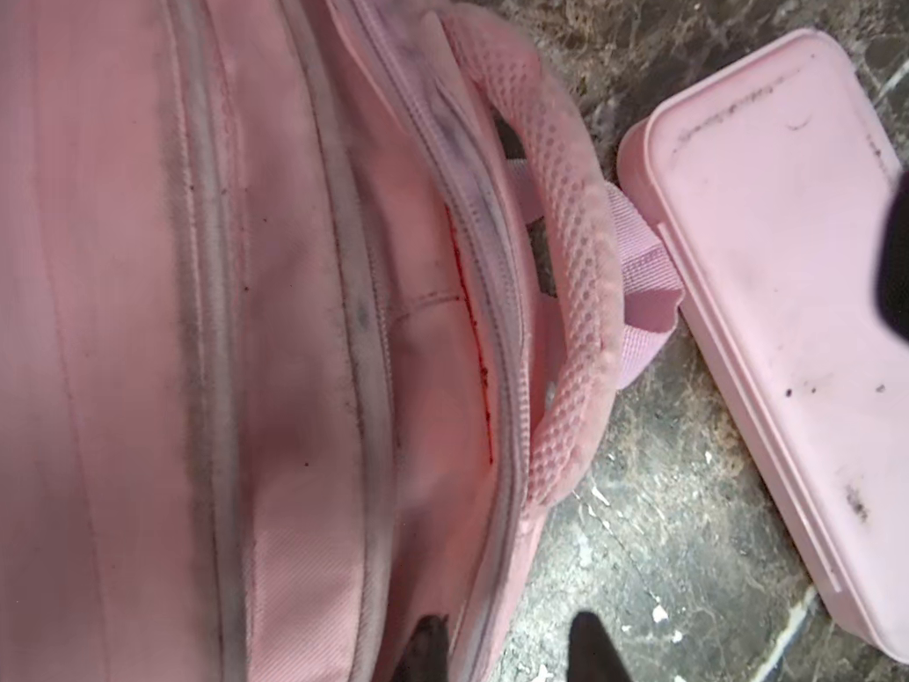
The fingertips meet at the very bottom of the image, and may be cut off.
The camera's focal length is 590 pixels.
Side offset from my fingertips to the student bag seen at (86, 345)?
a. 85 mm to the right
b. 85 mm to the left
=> b
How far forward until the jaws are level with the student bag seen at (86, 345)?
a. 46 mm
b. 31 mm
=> a
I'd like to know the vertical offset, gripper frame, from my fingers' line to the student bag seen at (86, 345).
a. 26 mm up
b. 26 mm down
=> a
